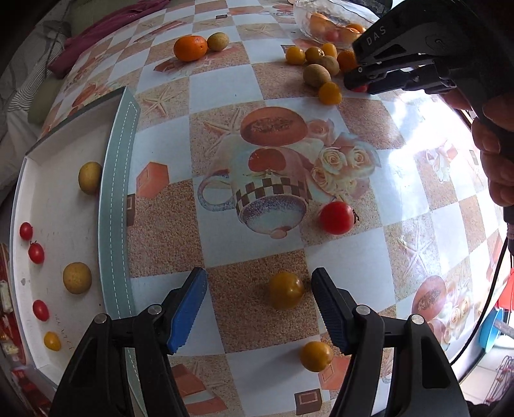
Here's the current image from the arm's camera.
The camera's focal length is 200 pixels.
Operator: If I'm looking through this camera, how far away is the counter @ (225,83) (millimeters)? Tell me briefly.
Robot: The distance from the camera to the counter @ (225,83) is 156 mm.
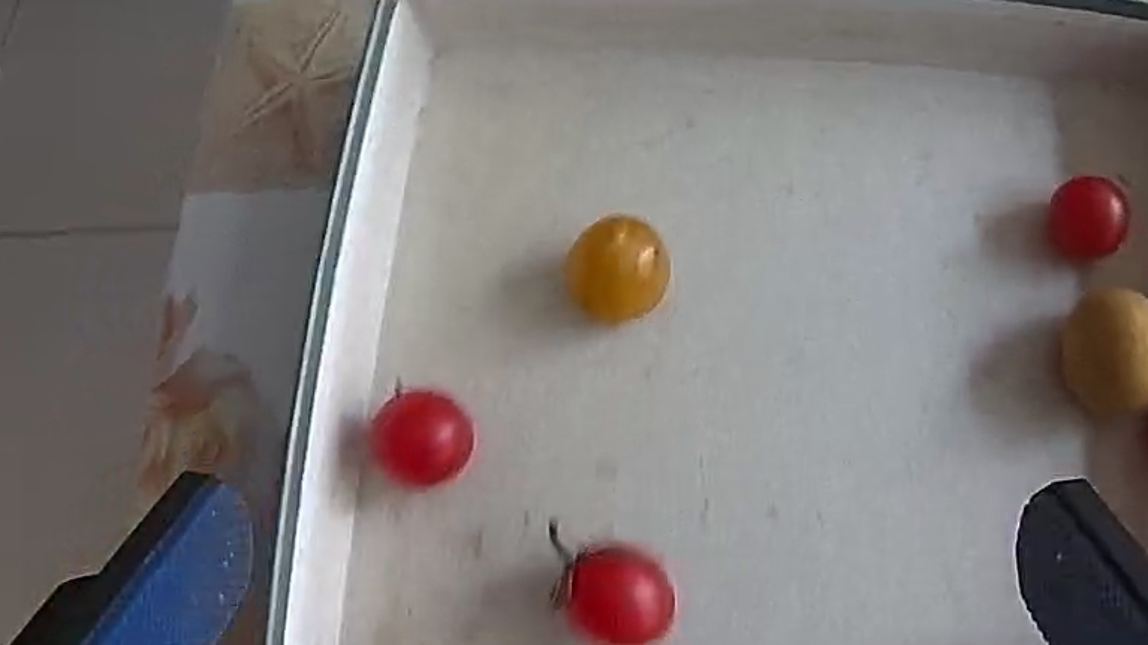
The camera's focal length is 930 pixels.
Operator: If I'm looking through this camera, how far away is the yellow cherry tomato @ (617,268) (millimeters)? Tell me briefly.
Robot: The distance from the camera to the yellow cherry tomato @ (617,268) is 199 mm.
